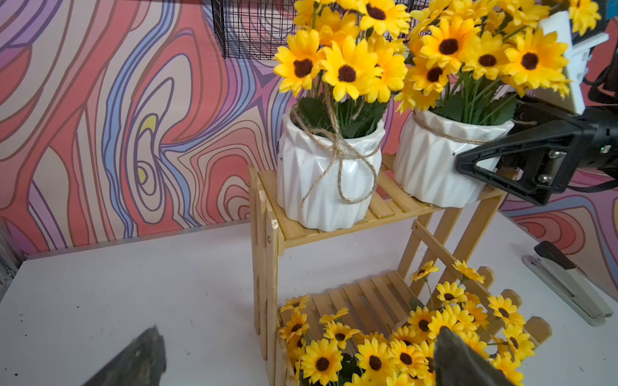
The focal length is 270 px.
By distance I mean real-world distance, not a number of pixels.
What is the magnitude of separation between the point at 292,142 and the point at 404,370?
21.5 centimetres

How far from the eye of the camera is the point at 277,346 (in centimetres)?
30.5

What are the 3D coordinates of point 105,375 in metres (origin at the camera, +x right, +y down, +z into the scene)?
(-0.054, 0.046, 0.070)

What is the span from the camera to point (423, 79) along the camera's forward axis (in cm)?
22.4

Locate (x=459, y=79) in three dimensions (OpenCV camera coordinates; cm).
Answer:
(12.9, -9.2, 24.2)

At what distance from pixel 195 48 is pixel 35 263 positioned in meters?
0.493

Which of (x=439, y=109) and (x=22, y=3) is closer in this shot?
(x=439, y=109)

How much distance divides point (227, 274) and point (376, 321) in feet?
0.931

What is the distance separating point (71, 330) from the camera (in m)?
0.415

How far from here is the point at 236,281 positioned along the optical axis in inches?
20.44

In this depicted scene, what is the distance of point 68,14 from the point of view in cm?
37.7

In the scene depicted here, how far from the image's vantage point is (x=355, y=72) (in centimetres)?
16.1

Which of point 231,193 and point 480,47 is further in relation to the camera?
point 231,193

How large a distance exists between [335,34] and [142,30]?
418mm

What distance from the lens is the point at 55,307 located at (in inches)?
17.32

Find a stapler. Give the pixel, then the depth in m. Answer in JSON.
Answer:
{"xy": [567, 288], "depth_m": 0.566}

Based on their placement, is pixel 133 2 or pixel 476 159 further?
pixel 133 2

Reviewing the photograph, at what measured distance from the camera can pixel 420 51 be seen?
21.9 cm
